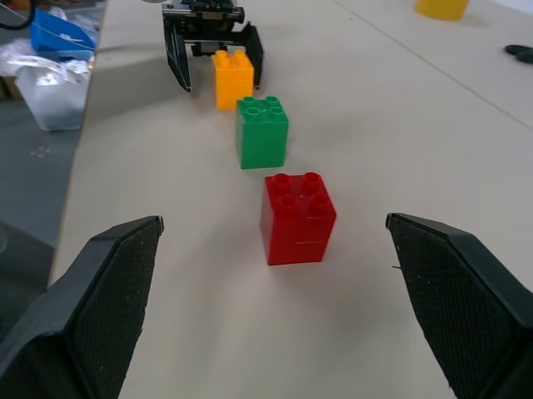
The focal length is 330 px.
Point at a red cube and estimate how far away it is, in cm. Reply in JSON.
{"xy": [298, 217], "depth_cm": 15.3}
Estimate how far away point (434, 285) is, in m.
0.077
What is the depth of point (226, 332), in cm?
15.0
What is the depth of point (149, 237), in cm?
9.2
